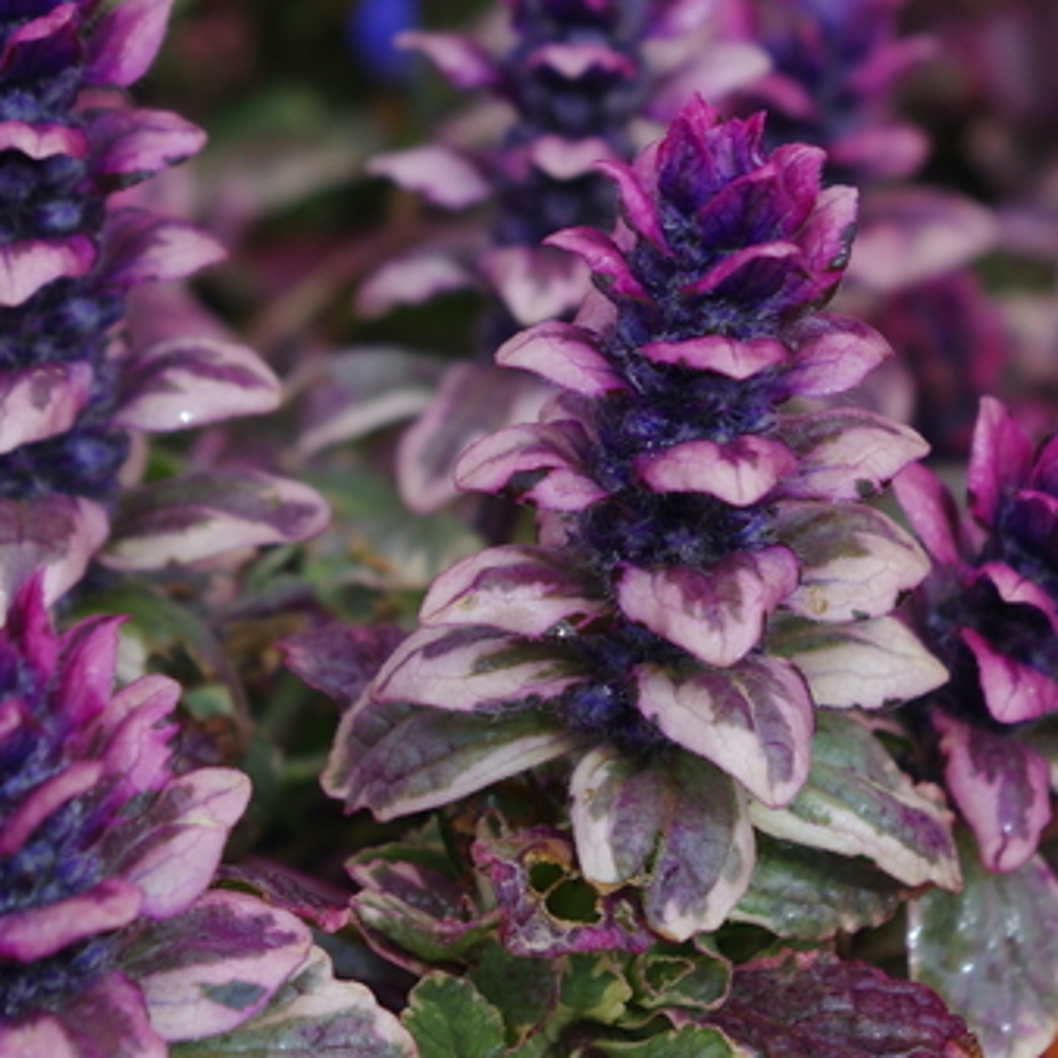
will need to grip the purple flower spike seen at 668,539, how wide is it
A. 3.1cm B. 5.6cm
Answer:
B
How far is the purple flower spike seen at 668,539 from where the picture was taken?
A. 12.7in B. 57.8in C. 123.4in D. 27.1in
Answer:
A
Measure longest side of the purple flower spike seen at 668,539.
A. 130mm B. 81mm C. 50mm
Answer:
B
